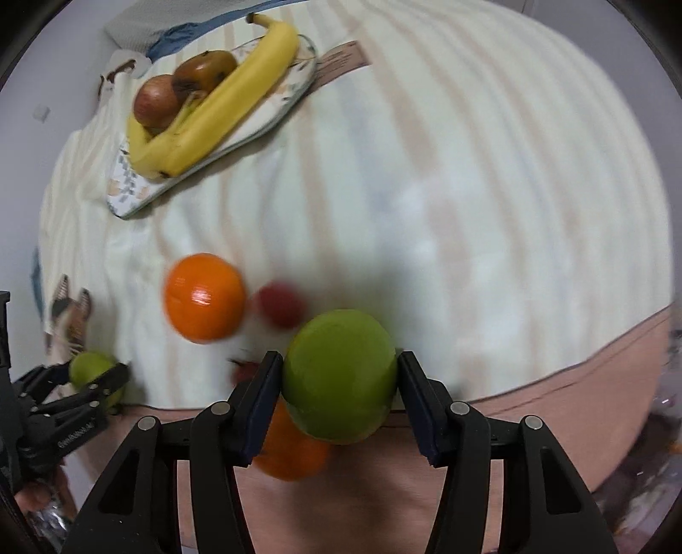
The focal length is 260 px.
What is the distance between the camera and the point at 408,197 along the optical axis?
0.393 ft

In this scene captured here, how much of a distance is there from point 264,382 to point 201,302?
0.268 ft

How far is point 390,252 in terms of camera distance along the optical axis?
121 millimetres

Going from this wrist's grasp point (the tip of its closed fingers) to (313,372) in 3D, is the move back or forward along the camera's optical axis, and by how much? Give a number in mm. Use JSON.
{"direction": "back", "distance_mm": 33}

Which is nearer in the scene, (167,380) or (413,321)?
(413,321)

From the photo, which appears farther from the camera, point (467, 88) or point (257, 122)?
point (257, 122)

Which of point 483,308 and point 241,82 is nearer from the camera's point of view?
point 483,308

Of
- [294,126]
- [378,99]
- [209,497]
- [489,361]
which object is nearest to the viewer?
[209,497]

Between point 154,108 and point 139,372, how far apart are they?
0.780ft

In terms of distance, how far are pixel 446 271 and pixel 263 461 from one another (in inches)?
6.00

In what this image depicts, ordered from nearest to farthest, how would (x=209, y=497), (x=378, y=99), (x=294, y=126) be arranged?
1. (x=209, y=497)
2. (x=378, y=99)
3. (x=294, y=126)

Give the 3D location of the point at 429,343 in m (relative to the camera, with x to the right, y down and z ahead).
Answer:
(0.041, 0.024, 0.114)

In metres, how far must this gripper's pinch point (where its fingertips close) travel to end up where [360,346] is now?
0.035

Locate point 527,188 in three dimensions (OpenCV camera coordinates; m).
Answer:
(0.099, -0.053, 0.104)

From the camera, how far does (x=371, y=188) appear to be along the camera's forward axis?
0.126 metres

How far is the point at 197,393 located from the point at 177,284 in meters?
0.076

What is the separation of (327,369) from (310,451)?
8.0 cm

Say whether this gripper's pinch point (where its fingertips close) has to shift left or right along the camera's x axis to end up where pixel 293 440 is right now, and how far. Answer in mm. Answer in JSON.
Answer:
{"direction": "left", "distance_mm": 27}

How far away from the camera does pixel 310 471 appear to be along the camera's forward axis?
0.137m

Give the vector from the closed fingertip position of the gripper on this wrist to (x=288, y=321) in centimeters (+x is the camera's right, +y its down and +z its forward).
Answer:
(-2.8, -1.9, 1.3)

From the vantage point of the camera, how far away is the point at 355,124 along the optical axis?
0.133 m

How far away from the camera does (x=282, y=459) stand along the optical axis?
0.133 meters

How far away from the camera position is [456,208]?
113 millimetres

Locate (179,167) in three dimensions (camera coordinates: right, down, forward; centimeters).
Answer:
(-12.0, -9.2, 15.8)

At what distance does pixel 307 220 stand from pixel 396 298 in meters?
0.063

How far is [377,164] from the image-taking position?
0.414 feet

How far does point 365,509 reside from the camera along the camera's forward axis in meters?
0.141
